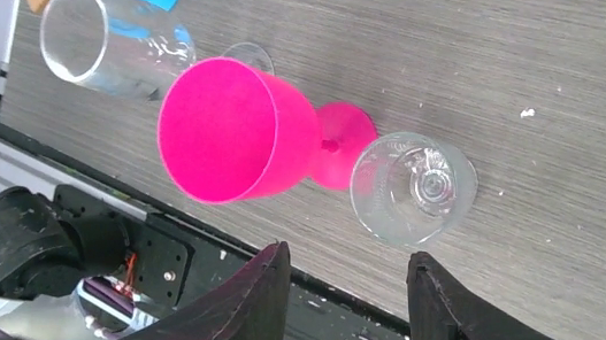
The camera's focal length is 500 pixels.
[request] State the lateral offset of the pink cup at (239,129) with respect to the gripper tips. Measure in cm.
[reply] left 7.6
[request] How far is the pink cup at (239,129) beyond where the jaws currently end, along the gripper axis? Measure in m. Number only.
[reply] 0.170
